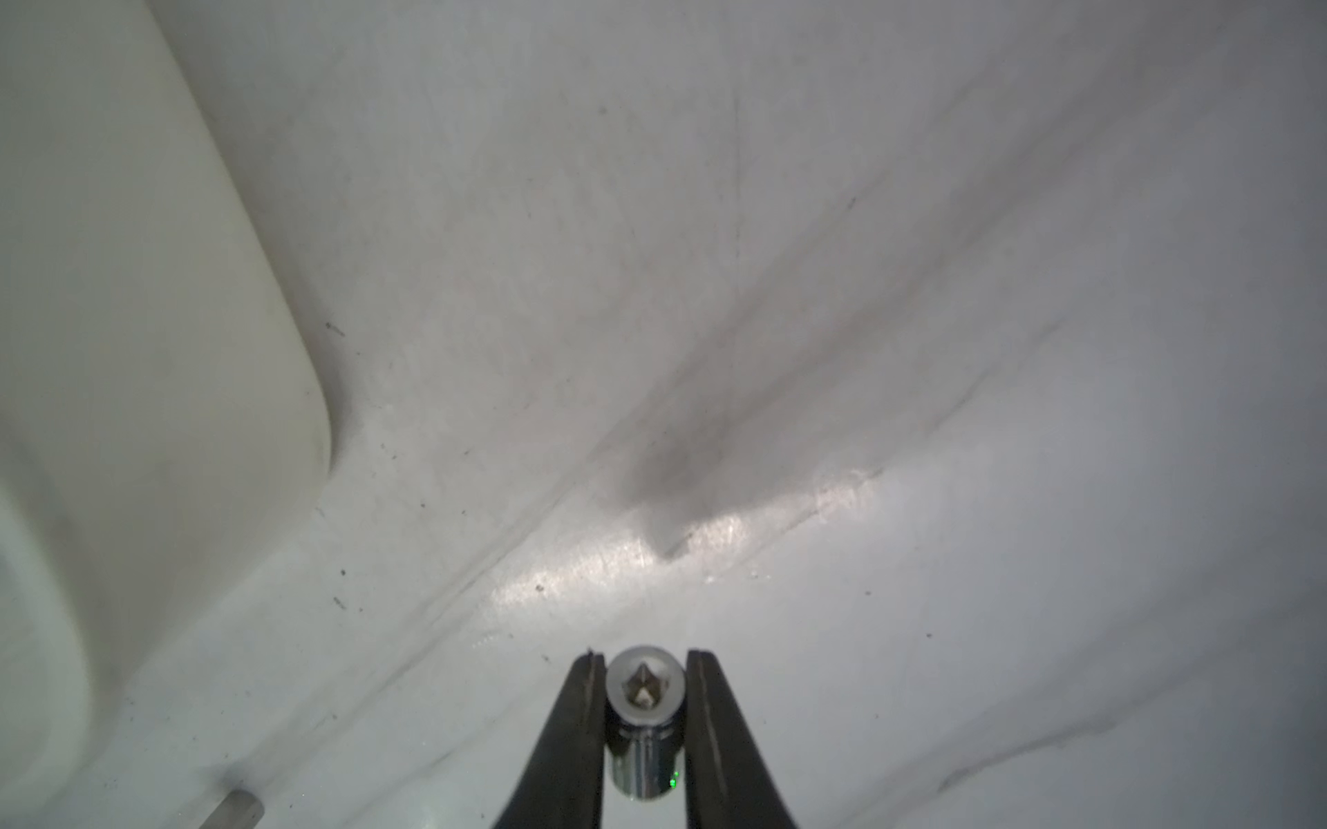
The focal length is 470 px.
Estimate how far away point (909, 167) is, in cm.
8.9
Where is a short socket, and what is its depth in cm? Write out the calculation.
Position in the image: (647, 678)
Opposite edges: (607, 722), (683, 722)
Apparent span = 683 - 607 = 76 px
Actual span: about 1.2 cm
Depth = focal length * actual span / apparent span = 470 * 1.2 / 76 = 7.4 cm
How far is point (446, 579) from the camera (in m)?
0.132
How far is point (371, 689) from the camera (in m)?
0.149
